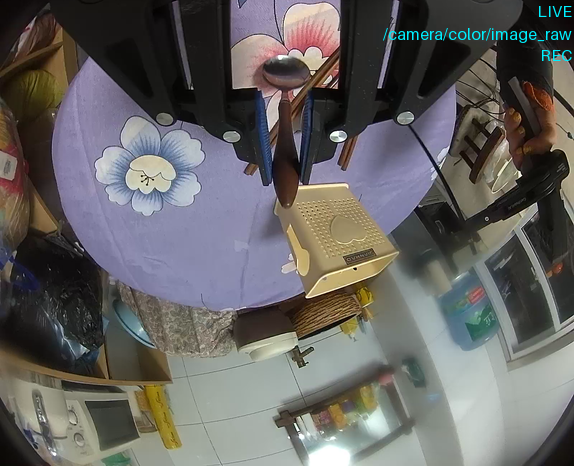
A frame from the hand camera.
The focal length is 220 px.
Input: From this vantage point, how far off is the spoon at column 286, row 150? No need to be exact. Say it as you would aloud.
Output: Eleven centimetres
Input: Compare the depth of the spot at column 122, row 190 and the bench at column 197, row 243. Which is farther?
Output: The bench at column 197, row 243
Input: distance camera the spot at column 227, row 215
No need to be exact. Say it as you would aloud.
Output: Thirty-three centimetres
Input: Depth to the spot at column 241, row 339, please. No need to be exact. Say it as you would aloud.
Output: Seventy-five centimetres
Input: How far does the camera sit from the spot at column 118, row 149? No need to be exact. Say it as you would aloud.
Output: Eighteen centimetres
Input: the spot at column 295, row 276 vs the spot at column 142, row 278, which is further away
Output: The spot at column 295, row 276
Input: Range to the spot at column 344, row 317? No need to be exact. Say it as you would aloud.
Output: Eighty-eight centimetres
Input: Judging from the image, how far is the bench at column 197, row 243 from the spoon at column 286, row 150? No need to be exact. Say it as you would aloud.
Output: Twenty-nine centimetres
